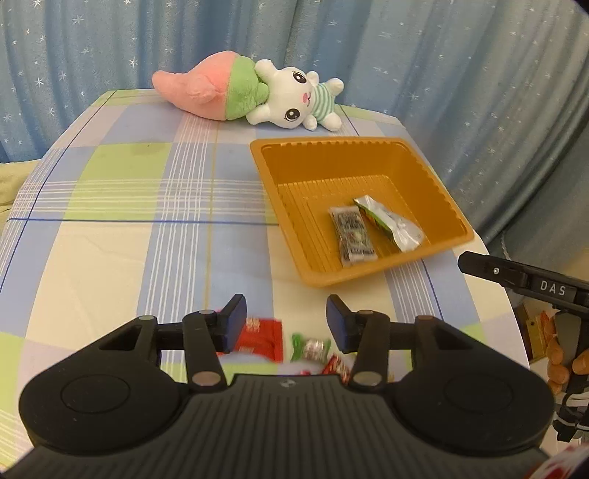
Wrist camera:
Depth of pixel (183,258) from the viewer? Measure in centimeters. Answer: 30.2 centimeters
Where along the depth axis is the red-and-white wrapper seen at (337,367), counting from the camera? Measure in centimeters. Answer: 23.9 centimeters
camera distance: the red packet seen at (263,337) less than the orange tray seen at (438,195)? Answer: Yes
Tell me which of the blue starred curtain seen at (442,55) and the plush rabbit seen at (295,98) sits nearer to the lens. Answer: The plush rabbit
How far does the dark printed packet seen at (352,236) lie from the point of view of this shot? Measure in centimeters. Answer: 33.6 centimeters
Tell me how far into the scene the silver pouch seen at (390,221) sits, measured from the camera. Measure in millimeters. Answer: 351 millimeters
